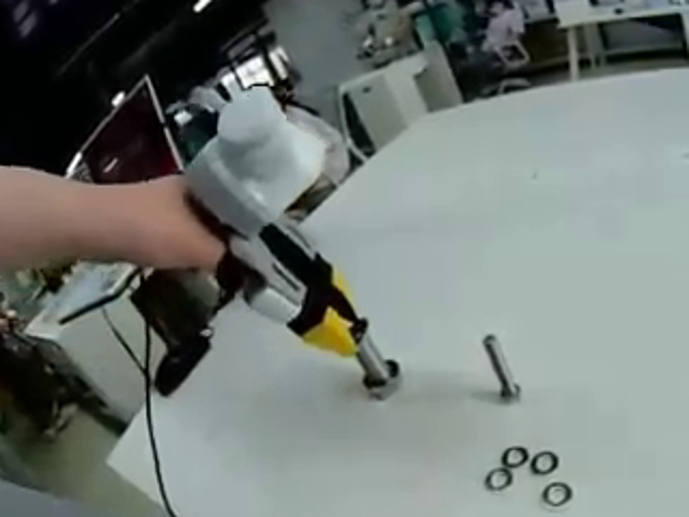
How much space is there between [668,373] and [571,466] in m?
0.102

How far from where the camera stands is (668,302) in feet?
1.005

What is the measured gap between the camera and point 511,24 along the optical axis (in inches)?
182.67

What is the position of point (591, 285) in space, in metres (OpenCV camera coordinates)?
(0.223, 0.018, 0.373)

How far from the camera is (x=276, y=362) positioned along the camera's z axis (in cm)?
53.5

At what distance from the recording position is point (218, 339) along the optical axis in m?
0.687

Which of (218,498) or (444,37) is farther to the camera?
(444,37)

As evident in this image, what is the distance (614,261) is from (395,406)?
0.823 feet

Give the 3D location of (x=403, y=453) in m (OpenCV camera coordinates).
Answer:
(0.043, 0.148, 0.324)

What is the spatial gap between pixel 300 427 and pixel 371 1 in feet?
18.504

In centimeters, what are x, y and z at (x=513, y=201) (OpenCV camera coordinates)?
(22.3, -8.2, 58.3)

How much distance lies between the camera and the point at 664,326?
0.291m

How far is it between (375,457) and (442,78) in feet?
13.769

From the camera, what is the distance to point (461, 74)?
416.4 cm

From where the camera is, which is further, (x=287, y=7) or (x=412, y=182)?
(x=287, y=7)

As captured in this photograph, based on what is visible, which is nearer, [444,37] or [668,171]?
[668,171]

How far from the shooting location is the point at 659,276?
0.336 metres

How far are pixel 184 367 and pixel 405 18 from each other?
4852 millimetres

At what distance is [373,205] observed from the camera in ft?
2.707

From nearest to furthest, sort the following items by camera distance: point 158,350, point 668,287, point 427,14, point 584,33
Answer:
point 668,287
point 158,350
point 427,14
point 584,33

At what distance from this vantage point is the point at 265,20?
5.391 metres

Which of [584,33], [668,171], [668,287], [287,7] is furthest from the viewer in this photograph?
[287,7]

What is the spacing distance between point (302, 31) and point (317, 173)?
20.089 feet
